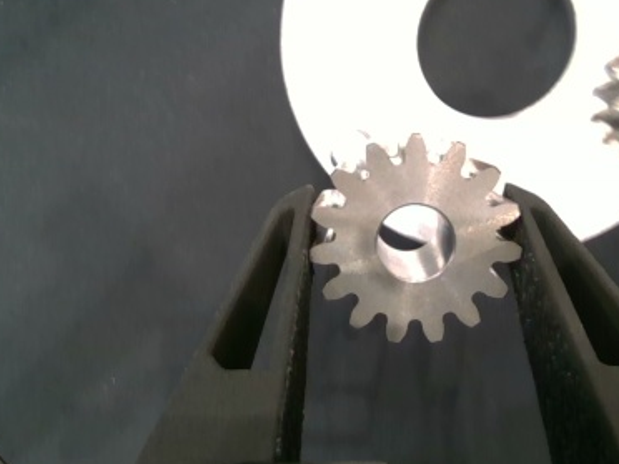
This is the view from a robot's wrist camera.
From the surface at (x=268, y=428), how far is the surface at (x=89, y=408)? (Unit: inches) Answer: 7.6
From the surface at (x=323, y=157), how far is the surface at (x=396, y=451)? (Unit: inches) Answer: 4.4
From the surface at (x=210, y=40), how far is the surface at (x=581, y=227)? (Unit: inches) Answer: 5.6
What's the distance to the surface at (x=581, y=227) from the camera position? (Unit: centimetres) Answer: 16.5
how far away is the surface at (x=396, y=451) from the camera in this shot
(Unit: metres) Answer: 0.201
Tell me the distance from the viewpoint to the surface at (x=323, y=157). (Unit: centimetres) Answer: 18.5
